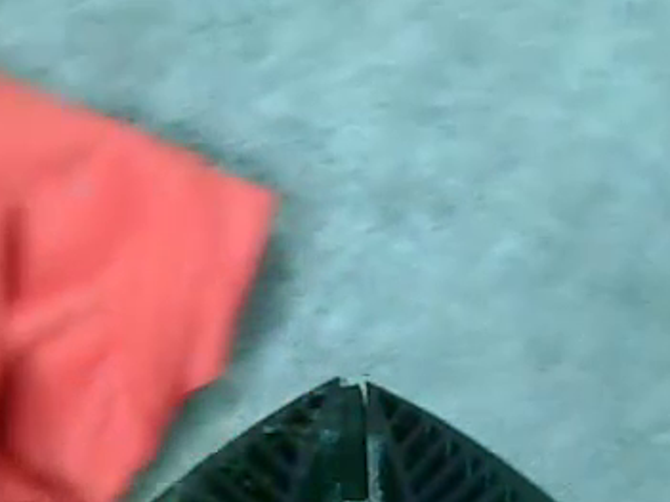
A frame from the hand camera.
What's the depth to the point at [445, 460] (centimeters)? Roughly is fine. About 11 centimeters from the camera.
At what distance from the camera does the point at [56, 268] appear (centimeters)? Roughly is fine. The depth is 23 centimeters.
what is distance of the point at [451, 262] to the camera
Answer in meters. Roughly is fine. Around 0.25 meters.
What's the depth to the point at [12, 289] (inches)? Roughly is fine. Estimated at 9 inches.
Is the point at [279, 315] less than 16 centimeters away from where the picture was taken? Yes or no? No
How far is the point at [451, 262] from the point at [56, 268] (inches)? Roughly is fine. Somewhere around 4 inches.
